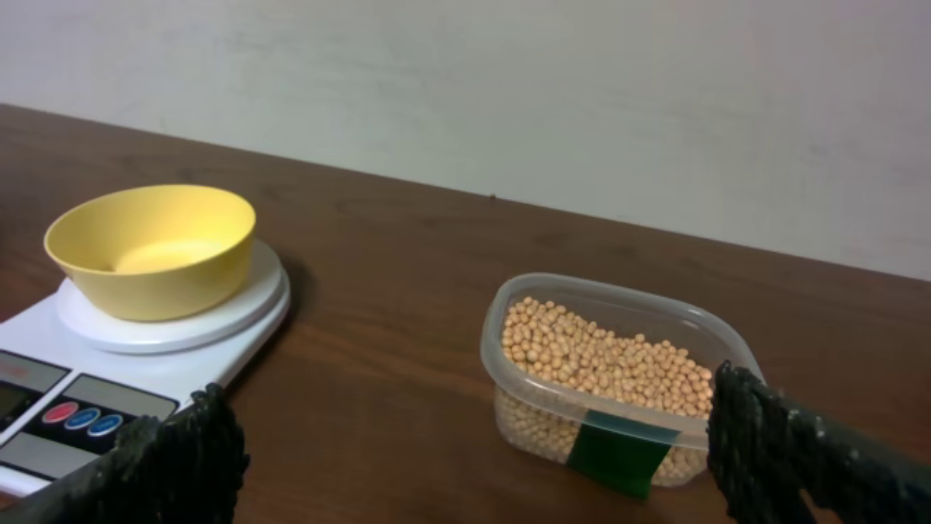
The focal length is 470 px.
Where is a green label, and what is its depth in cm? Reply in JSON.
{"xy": [618, 459], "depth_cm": 25.7}
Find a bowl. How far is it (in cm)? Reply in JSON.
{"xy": [150, 246], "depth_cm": 34.1}
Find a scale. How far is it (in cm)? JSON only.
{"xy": [98, 370], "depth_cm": 27.7}
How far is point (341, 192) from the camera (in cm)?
57.6
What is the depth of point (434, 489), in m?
0.262
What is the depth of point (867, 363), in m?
0.409
